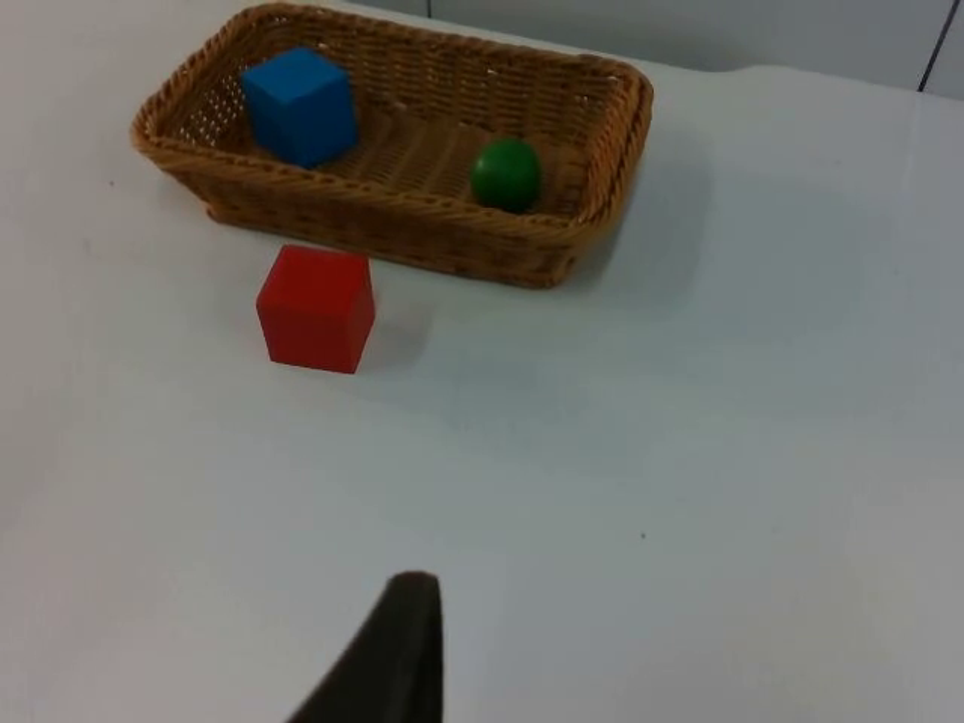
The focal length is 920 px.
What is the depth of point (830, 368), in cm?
52.7
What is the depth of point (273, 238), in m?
0.59
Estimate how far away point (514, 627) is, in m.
0.42
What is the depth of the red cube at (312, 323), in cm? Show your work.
True size ≈ 6.5 cm
Opposite edges: (306, 366), (324, 250)
Size in pixels = √((324 − 306)² + (366 − 250)²) = 117 px
Depth = focal length × true size / size in pixels = 920 × 6.5 / 117 = 51.1 cm
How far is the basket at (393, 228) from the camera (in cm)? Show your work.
True size ≈ 30.1 cm
Opposite edges: (149, 97), (632, 184)
Size in pixels = √((632 − 149)² + (184 − 97)²) = 491 px
Depth = focal length × true size / size in pixels = 920 × 30.1 / 491 = 56.4 cm
